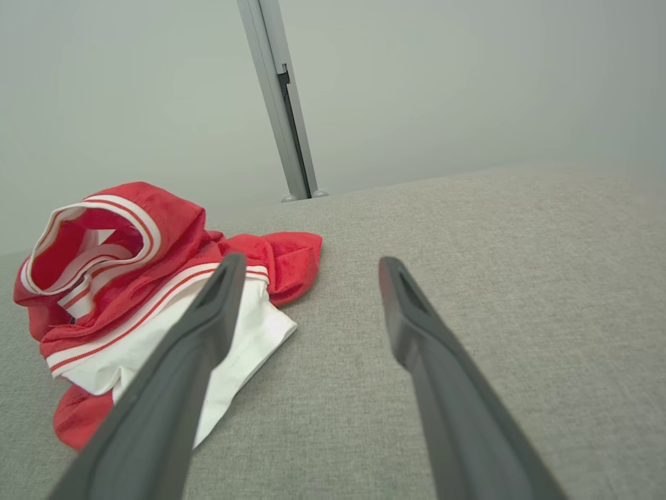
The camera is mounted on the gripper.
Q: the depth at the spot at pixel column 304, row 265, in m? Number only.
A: 0.269
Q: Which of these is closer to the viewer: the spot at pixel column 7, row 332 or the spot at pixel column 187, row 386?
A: spot at pixel column 187, row 386
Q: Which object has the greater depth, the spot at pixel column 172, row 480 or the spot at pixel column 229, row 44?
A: spot at pixel column 229, row 44
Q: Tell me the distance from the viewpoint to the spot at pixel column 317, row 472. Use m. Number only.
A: 0.171
